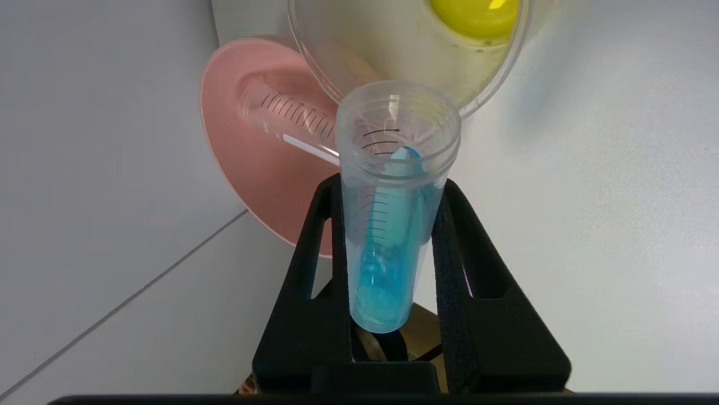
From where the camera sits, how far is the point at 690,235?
19.8 centimetres

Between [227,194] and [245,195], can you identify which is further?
[227,194]

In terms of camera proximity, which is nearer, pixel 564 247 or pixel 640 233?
pixel 640 233

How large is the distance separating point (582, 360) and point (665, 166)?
0.180 metres

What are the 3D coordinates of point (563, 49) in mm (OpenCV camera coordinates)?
(106, -76, 183)

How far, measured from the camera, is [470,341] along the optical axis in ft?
0.228

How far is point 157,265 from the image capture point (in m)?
0.353

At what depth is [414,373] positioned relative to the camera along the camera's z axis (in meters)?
0.063

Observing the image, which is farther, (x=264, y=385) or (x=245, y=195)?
(x=245, y=195)

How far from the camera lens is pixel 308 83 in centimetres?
25.3

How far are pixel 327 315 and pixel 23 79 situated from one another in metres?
0.247

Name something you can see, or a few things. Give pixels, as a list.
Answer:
- clear graduated tube (286, 115)

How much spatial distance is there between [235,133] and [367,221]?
0.630 feet

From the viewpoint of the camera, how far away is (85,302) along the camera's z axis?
301 millimetres

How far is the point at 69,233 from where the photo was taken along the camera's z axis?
10.52 inches

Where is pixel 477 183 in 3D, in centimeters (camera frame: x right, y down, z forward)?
(8.6, -1.2, 25.4)

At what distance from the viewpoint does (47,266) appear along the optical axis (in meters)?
0.264

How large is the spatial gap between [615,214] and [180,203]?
13.76 inches
